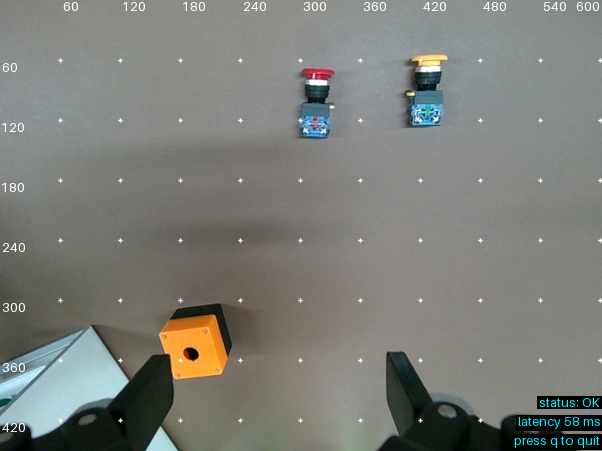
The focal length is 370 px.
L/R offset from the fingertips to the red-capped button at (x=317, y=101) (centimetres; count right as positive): 3.0
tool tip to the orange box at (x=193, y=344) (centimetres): 37.1
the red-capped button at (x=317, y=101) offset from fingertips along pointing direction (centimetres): 28.5
